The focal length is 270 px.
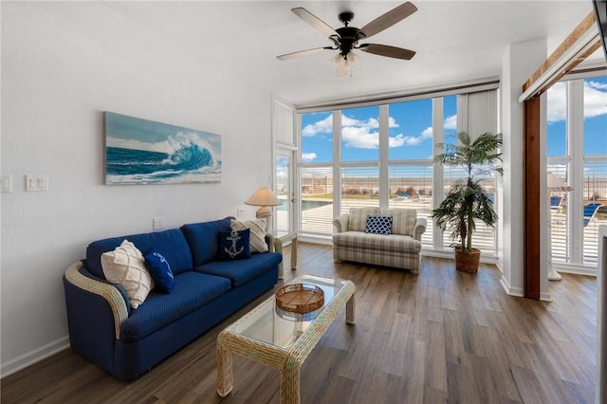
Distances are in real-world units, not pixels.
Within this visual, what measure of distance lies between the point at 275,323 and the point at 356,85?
13.3 ft

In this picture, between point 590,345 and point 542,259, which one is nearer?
point 590,345

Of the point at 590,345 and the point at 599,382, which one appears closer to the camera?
the point at 599,382

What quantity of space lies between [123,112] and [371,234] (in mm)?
3641

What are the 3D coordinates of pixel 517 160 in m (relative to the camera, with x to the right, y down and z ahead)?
(2.46, -0.48, 3.14)

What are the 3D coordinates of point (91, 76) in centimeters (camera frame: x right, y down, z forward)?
(-186, -110, 239)

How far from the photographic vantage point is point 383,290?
132 inches

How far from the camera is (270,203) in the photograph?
3975mm

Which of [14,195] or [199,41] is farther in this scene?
[199,41]

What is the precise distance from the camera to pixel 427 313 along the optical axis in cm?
279

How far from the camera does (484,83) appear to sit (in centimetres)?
422

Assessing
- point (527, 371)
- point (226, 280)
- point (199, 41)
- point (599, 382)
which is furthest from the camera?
point (199, 41)

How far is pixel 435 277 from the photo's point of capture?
3793mm

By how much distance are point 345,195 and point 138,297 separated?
4.25 metres

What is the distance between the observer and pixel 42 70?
2.10 m

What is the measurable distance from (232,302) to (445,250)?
3.74 meters

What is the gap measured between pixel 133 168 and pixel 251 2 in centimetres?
192

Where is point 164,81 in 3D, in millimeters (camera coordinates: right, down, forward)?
(-1542, -1342, 3027)

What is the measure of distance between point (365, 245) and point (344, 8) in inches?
121

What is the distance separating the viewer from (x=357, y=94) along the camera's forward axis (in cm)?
509

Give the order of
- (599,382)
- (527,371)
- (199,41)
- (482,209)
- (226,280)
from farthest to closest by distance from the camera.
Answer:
1. (482,209)
2. (199,41)
3. (226,280)
4. (527,371)
5. (599,382)

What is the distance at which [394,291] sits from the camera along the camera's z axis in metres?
3.33

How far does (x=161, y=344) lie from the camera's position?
2.01m
